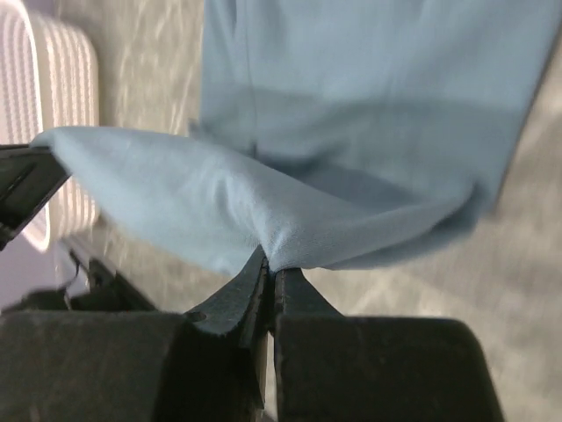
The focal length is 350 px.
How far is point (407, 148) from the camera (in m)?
0.24
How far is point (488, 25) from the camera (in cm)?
19.6
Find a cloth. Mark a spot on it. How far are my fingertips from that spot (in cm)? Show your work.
Where the fingertips would meet: pixel (275, 252), depth: about 14.9 cm
Cloth: pixel (352, 142), depth: about 26.3 cm
Ahead = object depth - fingertip depth = 26.3 - 14.9 = 11.4 cm
Right of the fingertips: about 5.4 cm
Down from the fingertips: about -6.9 cm
Distance = sqrt(ahead^2 + right^2 + down^2) = sqrt(11.4^2 + 5.4^2 + (-6.9)^2) = 14.4 cm
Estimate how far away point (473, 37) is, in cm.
20.2
